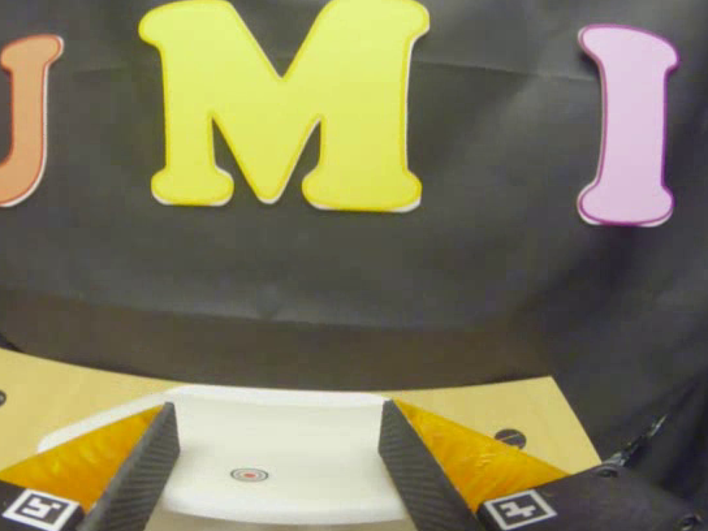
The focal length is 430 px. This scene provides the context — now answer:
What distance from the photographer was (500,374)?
0.675m

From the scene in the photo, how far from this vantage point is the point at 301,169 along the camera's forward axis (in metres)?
0.488

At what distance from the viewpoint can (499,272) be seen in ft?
1.785

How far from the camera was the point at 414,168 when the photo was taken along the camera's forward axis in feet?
1.600

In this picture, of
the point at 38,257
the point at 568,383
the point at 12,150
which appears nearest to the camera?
the point at 12,150

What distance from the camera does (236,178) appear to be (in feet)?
1.607

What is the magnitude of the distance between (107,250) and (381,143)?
16.18 inches

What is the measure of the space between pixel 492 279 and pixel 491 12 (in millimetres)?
392

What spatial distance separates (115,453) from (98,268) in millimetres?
523

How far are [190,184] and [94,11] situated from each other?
318 mm

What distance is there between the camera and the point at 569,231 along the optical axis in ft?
1.669

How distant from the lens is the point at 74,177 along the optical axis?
466 millimetres

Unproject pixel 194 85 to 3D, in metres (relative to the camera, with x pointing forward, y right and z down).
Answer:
(0.433, -0.186, -0.247)

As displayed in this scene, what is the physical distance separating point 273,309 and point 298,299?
1.53 inches

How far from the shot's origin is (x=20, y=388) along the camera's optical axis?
521 millimetres

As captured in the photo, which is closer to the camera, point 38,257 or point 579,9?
point 579,9

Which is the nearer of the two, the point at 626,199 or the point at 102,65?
the point at 102,65

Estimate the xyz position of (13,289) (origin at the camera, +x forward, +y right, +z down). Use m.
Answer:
(0.530, -0.567, 0.062)

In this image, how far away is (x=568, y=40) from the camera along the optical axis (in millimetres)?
402

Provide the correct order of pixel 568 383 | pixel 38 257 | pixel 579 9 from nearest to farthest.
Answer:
pixel 579 9, pixel 38 257, pixel 568 383

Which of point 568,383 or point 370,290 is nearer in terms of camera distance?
point 370,290

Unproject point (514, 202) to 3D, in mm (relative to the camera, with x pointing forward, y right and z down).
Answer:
(498, 208, -86)

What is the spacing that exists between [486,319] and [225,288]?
374 millimetres
